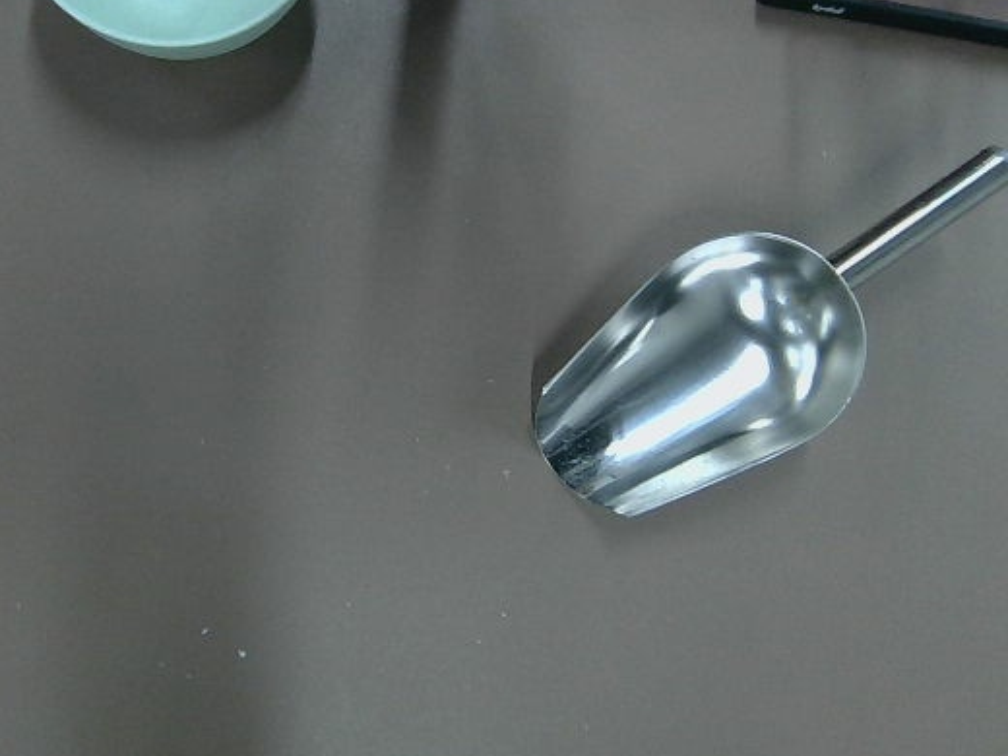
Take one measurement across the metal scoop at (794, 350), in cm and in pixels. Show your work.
Physical span ≈ 9.0 cm
Edges: (744, 234), (827, 424)
Apparent span = √((827 − 744)² + (424 − 234)²) = 207 px
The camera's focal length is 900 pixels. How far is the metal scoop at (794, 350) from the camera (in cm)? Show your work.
Depth = focal length × physical span / apparent span = 900 × 9.0 / 207 = 39.1 cm
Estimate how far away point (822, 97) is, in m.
0.451
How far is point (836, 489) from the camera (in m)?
0.424
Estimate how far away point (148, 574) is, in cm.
39.9
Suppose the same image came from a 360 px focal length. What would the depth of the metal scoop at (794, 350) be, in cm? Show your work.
Depth = focal length × physical span / apparent span = 360 × 9.0 / 207 = 15.7 cm
